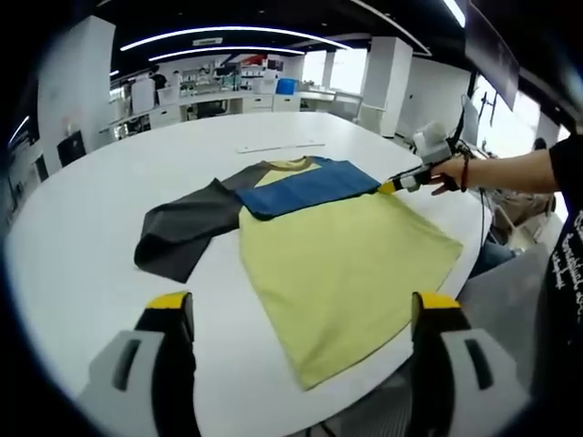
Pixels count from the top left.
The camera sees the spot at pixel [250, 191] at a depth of 35.3cm.
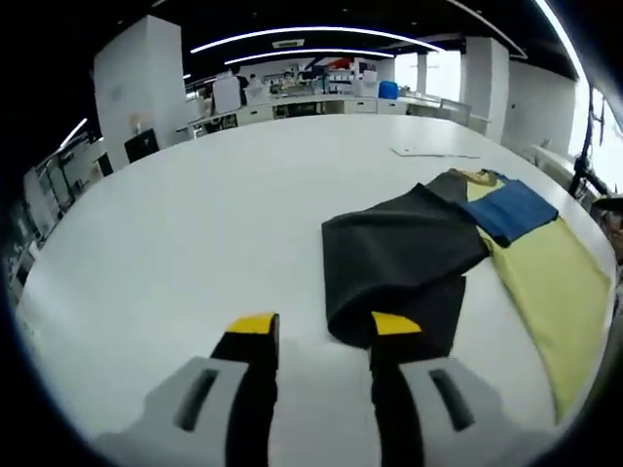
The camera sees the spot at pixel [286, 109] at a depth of 271.0cm.
